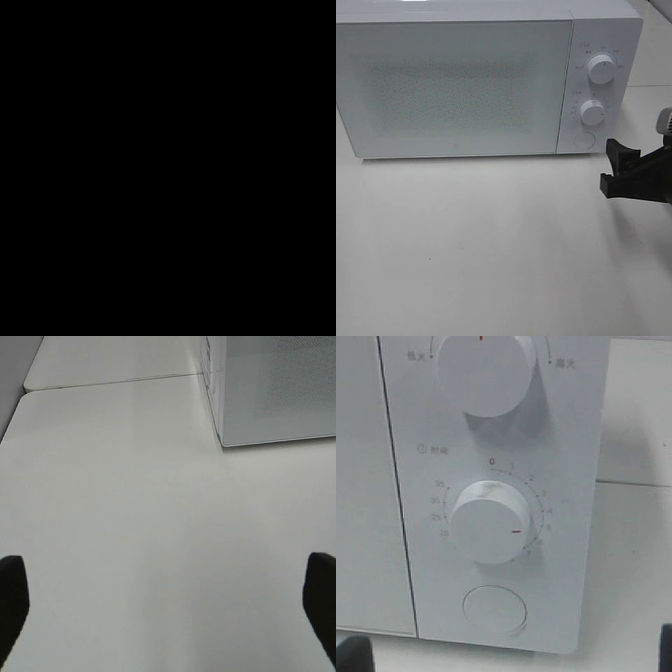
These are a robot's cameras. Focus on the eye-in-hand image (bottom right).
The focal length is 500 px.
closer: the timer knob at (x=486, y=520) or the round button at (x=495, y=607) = timer knob
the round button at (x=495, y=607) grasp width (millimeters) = 35
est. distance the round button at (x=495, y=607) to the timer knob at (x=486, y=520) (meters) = 0.068
